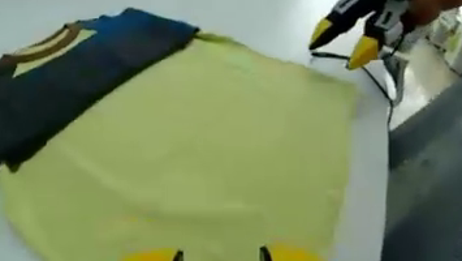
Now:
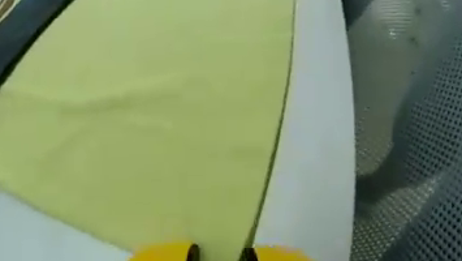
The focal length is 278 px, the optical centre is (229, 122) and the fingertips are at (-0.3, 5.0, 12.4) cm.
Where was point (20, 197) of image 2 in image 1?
out of view
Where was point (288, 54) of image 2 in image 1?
[333, 215]
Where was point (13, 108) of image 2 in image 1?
[60, 173]
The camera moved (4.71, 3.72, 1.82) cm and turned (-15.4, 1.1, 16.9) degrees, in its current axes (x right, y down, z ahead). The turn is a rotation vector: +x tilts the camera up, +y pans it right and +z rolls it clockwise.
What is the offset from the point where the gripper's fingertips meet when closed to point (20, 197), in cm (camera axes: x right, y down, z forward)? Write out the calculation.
Match in image 1: out of view, so can't triangulate
Estimated depth ≈ 13.6 cm
Right of the camera ≈ -13.5 cm
Down from the camera ≈ 4.8 cm
Offset = (right, down, depth) − fingertips = (-13.5, 4.8, 13.6) − (-0.3, 5.0, 12.4) = (-13.2, -0.2, 1.2) cm
Between the fingers? no
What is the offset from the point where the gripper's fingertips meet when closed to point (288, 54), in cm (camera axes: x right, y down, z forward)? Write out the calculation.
Match in image 1: (333, 215)
Lens distortion: too large to triangulate
Estimated depth ≈ 20.1 cm
Right of the camera ≈ 4.4 cm
Down from the camera ≈ -5.1 cm
Offset = (right, down, depth) − fingertips = (4.4, -5.1, 20.1) − (-0.3, 5.0, 12.4) = (4.7, -10.1, 7.7) cm
Between the fingers? no
